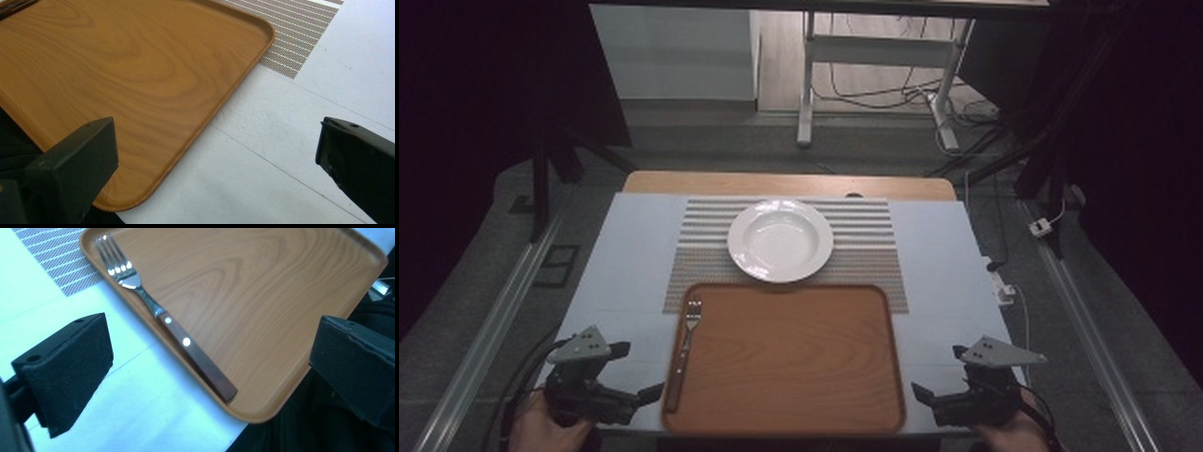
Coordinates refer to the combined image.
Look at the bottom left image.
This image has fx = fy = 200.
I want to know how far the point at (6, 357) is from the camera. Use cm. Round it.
It's 16 centimeters away.

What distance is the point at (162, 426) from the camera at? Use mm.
The camera is 157 millimeters from the point at (162, 426).

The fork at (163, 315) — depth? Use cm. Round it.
It's roughly 20 centimeters from the lens.

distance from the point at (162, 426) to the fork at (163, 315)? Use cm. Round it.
Close to 10 centimeters.

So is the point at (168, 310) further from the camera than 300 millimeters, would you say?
nope

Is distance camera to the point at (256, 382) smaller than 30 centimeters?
yep

